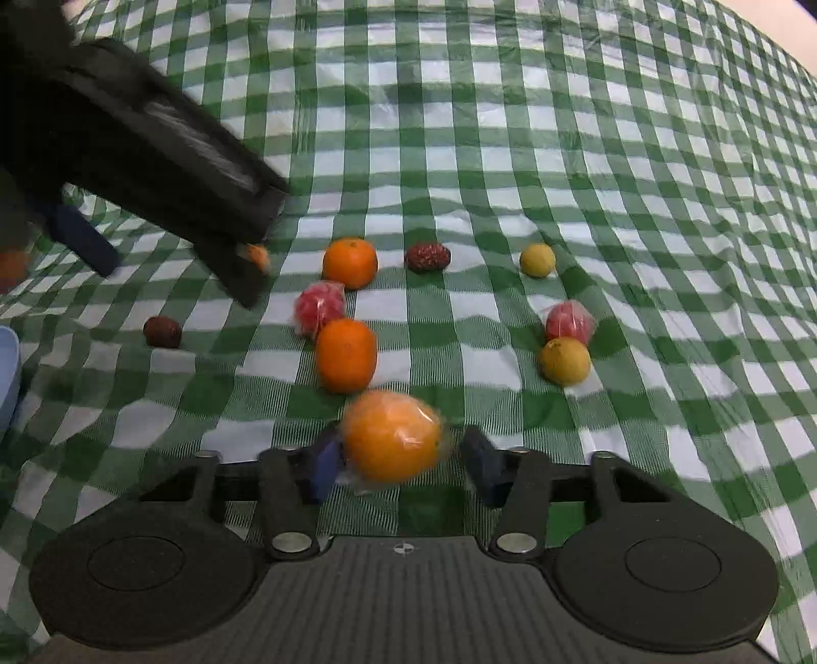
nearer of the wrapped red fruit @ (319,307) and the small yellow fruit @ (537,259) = The wrapped red fruit.
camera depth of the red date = 0.26 meters.
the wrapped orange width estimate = 0.04 meters.
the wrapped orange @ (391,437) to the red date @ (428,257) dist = 0.16 meters.
